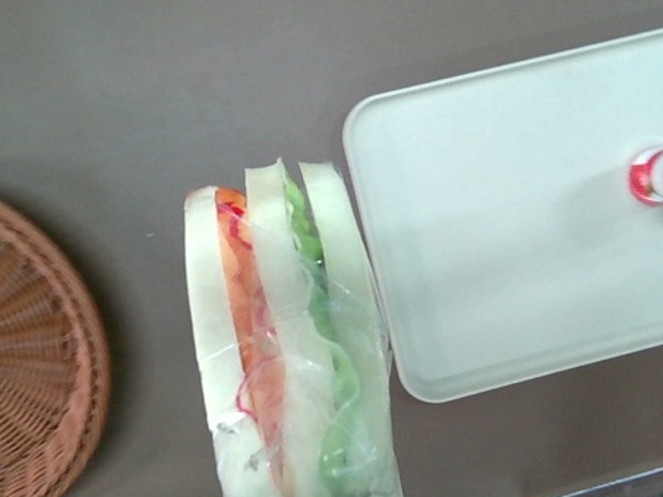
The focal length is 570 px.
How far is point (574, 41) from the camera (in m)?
0.461
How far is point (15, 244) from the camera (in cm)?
40.1
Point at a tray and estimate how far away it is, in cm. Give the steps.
Pixel: (540, 241)
Edges: (556, 54), (627, 353)
Apparent size = sqrt((627 - 556)^2 + (353 - 54)^2) = 307 px
True size ≈ 26.5 cm
Distance = focal length * true size / apparent size = 570 * 26.5 / 307 = 49.2 cm
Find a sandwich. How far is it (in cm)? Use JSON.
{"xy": [293, 405], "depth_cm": 12.5}
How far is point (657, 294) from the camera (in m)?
0.500
